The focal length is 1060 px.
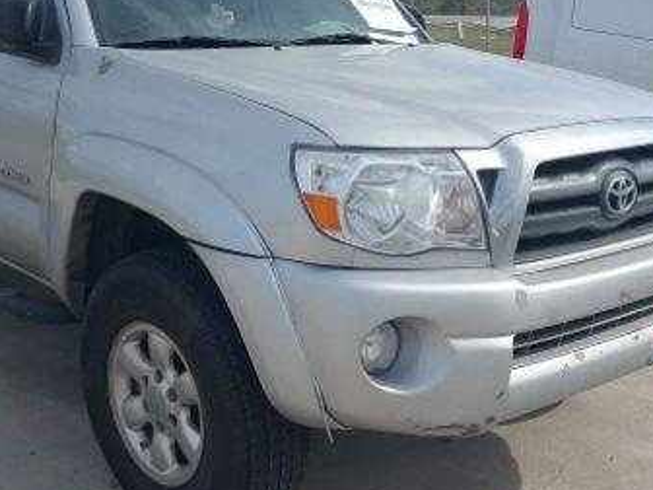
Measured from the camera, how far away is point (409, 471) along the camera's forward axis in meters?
3.75

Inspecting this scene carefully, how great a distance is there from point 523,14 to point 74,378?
16.7 ft

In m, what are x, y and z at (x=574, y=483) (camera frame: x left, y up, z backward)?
(-0.83, -0.80, -3.74)

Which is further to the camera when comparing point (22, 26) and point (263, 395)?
point (22, 26)

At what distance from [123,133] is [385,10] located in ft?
5.67

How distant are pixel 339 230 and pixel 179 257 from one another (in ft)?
1.91

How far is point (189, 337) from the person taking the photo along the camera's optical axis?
2.92 m

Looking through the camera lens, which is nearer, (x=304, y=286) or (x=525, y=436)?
(x=304, y=286)

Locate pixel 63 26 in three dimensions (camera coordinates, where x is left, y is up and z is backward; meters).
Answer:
(0.92, 0.76, -3.61)

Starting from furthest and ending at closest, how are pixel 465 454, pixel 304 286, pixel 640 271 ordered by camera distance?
pixel 465 454 > pixel 640 271 > pixel 304 286

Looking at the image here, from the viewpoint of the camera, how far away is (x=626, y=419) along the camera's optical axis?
4251mm

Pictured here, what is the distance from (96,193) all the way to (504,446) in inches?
68.9

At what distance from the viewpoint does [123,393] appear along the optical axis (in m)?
3.29

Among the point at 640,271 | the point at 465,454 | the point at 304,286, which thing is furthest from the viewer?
the point at 465,454

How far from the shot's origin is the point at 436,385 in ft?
9.03

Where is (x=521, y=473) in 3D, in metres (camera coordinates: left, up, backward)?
(-0.67, -0.78, -3.79)

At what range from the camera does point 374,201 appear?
9.06 feet

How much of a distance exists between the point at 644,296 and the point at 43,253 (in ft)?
6.47

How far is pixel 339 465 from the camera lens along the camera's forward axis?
375cm

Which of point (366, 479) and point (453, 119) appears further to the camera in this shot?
point (366, 479)

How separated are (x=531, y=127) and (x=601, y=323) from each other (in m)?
0.60

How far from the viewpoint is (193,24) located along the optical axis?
12.4ft

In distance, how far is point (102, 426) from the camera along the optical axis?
11.0 ft
